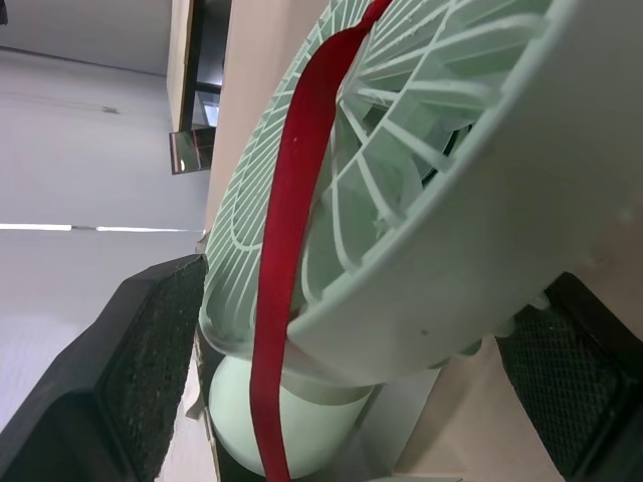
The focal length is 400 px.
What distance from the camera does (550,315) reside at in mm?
71

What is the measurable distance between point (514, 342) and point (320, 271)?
0.146 feet

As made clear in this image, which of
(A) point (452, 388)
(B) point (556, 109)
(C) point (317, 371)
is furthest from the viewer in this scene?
(A) point (452, 388)

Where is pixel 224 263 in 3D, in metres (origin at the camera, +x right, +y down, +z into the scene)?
(-0.027, 0.006, 0.112)

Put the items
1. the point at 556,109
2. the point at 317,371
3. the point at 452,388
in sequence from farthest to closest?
the point at 452,388
the point at 317,371
the point at 556,109

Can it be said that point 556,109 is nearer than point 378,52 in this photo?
Yes

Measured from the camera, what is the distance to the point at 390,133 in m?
0.062

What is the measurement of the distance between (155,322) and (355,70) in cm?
6.8

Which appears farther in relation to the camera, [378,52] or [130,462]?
[378,52]

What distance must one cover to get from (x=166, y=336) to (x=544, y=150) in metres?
0.069

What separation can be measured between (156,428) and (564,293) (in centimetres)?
7.6

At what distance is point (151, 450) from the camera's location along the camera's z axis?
2.58 inches

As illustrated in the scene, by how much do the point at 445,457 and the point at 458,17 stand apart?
6.10 inches

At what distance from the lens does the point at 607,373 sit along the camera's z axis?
59 millimetres

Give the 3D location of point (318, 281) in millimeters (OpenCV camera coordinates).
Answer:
(0, 7, 64)

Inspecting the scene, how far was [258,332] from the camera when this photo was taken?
0.233 feet

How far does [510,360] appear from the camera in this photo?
8.2cm

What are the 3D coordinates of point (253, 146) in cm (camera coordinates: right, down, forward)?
(-2.8, -4.0, 16.5)

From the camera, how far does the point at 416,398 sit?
0.174 metres

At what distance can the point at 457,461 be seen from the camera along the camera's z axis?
0.488 feet

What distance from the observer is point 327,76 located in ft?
0.303

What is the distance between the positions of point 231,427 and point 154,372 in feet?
0.405

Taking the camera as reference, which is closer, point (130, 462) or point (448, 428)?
point (130, 462)
